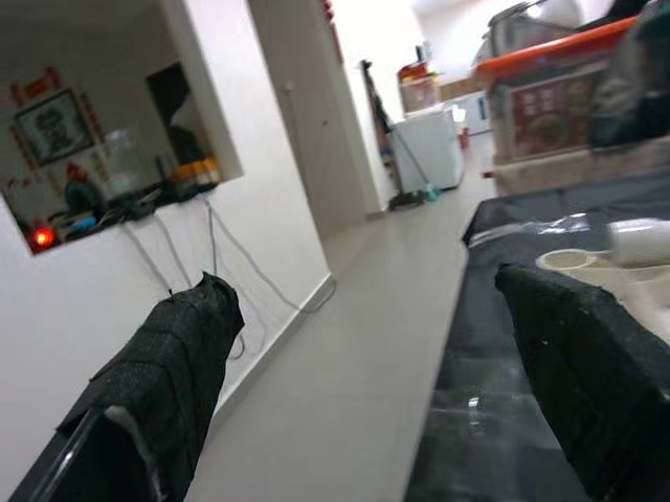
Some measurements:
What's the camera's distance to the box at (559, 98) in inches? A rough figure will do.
42 inches
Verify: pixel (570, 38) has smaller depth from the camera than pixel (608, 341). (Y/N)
N
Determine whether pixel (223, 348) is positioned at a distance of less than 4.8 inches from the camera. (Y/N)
Y
